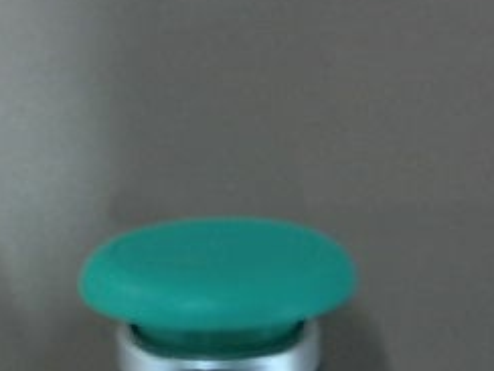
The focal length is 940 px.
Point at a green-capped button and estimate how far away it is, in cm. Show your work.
Location: (203, 284)
Edge pixels: (79, 286), (355, 286)
Apparent span = 355 - 79 = 276 px
Physical span ≈ 4.3 cm
Distance from the camera = focal length * physical span / apparent span = 940 * 4.3 / 276 = 14.6 cm
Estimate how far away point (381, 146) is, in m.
0.16
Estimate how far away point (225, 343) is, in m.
0.14
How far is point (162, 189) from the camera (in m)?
0.16
